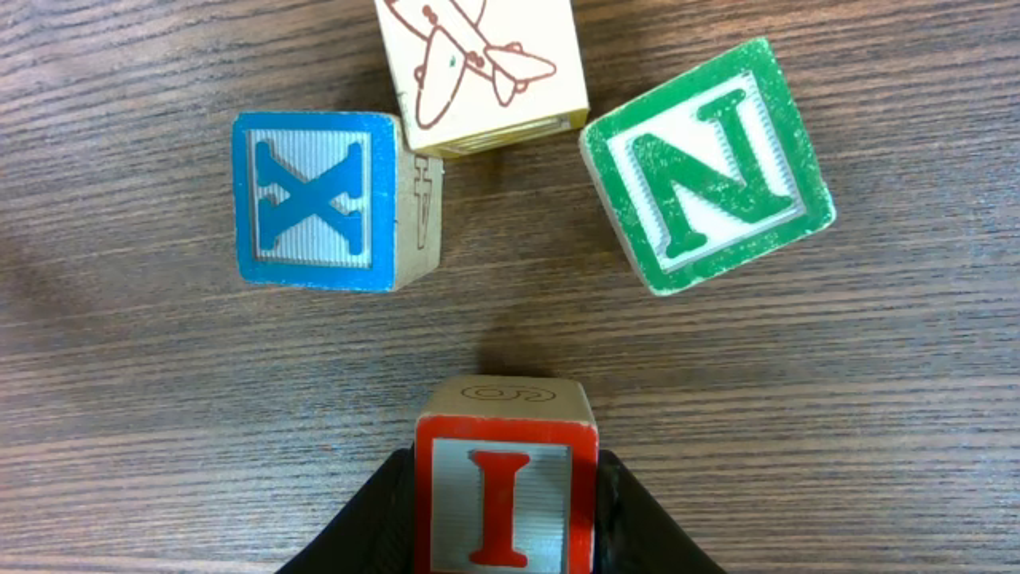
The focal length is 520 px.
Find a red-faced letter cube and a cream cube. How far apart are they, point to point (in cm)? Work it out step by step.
Red-faced letter cube: at (504, 503), depth ≈ 8.3 cm
Cream cube: at (477, 74), depth ≈ 8.0 cm
Difference across the image ≈ 6.8 cm
Depth difference = 8.3 − 8.0 = 0.3 cm
Distance = √(difference across the image² + depth difference²) = √(6.8² + 0.3²) = 6.8 cm
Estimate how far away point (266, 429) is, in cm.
13.2
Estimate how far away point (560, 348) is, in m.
0.117
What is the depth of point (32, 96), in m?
0.125
